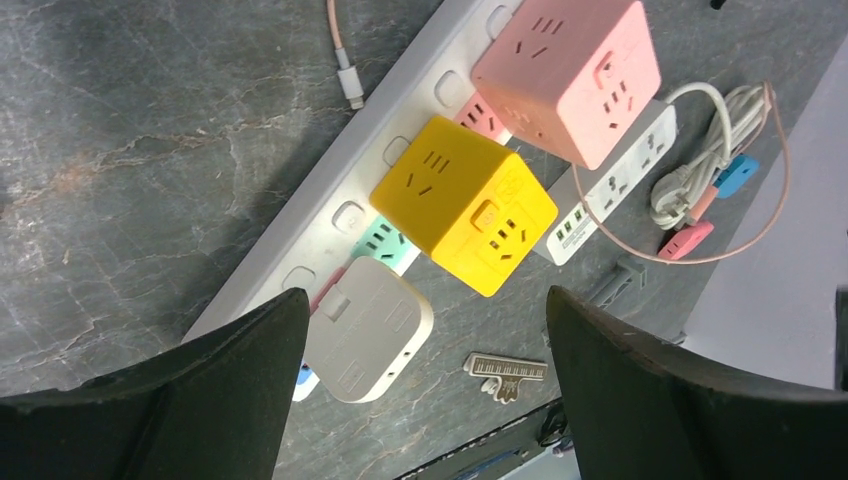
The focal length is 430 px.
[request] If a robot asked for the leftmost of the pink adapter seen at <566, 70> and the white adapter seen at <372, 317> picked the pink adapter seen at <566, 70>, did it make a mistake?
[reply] Yes.
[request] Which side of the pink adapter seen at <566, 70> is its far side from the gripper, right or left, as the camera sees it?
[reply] Right.
